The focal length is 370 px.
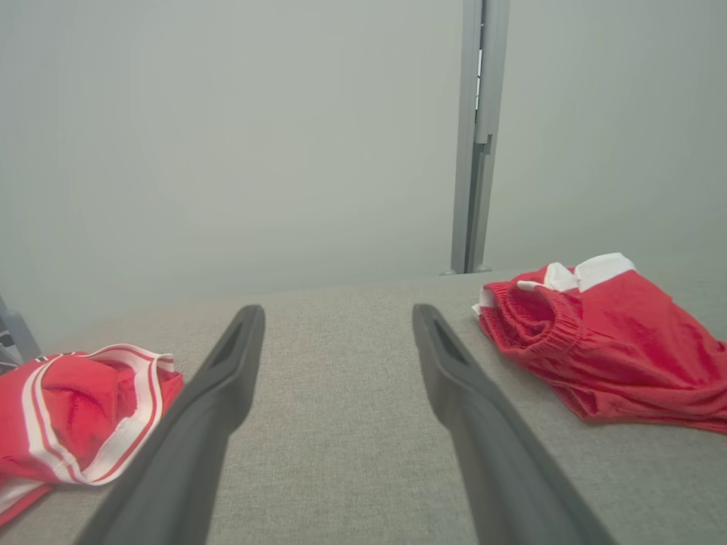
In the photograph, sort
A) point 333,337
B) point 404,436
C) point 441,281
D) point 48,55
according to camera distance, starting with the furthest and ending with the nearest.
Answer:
point 48,55
point 441,281
point 333,337
point 404,436

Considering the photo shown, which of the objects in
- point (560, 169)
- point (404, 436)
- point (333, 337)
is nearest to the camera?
point (404, 436)

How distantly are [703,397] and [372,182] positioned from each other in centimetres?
55.1

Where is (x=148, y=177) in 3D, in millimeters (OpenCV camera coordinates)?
(-381, -168, 641)

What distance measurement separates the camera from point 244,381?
7.9cm

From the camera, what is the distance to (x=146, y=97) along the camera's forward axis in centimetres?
58.8

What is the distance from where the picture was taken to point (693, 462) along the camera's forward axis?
217mm

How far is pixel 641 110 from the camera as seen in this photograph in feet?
2.225

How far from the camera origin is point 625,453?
225mm

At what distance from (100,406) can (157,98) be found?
542 mm

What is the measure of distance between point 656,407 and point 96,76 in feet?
2.632

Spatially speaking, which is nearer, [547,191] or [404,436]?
[404,436]

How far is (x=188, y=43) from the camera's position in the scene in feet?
1.849

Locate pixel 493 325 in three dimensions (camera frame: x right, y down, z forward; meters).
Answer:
(0.106, 0.043, 0.313)

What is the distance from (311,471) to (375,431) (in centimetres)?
4.8

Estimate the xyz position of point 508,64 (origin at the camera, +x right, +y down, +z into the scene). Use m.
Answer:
(0.245, -0.351, 0.631)

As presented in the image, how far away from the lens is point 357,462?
229 millimetres

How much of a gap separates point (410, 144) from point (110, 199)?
0.550 metres

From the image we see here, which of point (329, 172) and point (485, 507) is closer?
point (485, 507)

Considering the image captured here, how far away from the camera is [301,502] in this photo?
0.685 ft

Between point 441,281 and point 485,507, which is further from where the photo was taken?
point 441,281

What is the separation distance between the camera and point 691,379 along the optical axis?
0.804ft

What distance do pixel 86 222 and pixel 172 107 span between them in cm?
27.5
